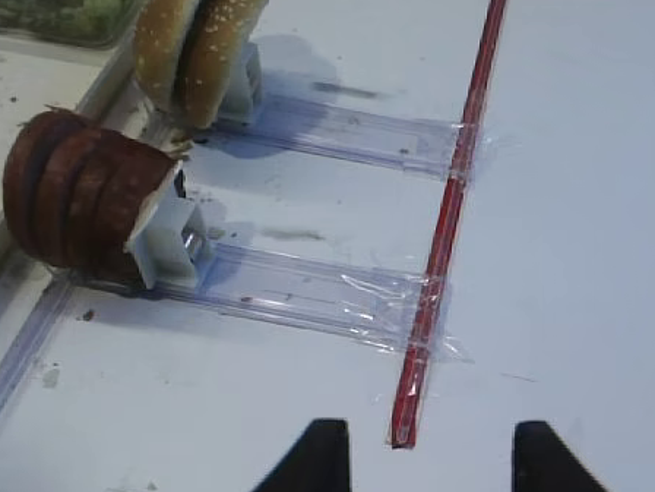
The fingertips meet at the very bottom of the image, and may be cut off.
**Determine the axial distance between the fingertips and the red strip. Use cm.**
18.7 cm

**How far must the arm move sideways so the gripper is aligned with the red strip, in cm?**
left 0.5 cm

